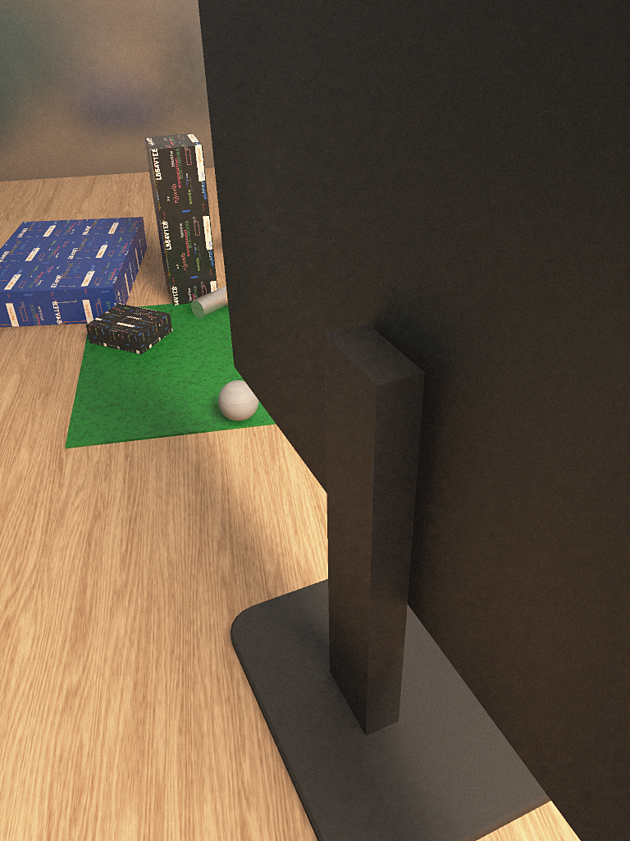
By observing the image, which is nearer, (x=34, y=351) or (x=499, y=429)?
(x=499, y=429)

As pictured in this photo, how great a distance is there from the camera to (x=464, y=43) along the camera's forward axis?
0.244 meters

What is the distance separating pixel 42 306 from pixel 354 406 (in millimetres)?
763

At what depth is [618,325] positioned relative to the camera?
0.212 meters

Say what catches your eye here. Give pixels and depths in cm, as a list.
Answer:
- ball (237, 401): 76.0 cm

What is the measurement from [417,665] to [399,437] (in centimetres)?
24.4

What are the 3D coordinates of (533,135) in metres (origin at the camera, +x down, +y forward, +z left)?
(-0.090, 0.225, -0.069)

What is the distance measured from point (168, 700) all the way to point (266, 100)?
1.324 feet

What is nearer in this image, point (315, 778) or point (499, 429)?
point (499, 429)

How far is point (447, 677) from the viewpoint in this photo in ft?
1.650

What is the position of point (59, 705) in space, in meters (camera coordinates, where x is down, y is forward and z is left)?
(0.201, 0.503, 0.181)

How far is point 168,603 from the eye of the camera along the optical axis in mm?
578

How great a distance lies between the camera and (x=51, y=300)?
3.200 feet

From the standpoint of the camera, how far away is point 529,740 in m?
0.324

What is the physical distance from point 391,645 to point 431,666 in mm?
102

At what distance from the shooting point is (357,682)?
455 millimetres

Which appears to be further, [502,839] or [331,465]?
[502,839]

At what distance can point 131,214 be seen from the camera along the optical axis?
1.398 m
